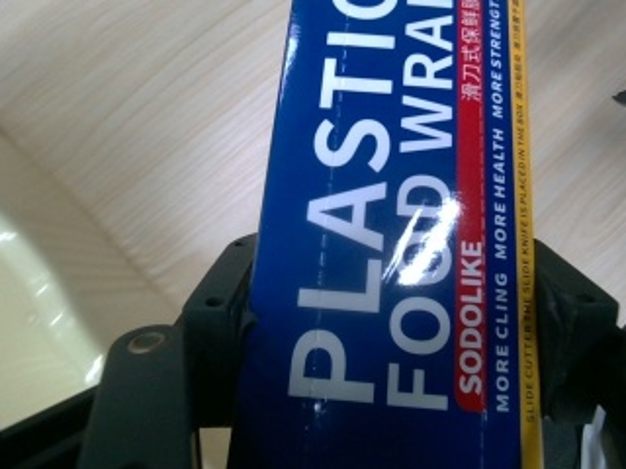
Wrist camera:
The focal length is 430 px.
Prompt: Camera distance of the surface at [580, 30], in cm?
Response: 32.1

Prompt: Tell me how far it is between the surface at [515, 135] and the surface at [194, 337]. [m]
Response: 0.076

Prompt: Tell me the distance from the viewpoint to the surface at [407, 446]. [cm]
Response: 7.3

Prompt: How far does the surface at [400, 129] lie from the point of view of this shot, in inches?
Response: 3.5

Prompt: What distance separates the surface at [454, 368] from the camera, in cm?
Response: 7.6

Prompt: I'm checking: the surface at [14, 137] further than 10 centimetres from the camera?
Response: yep

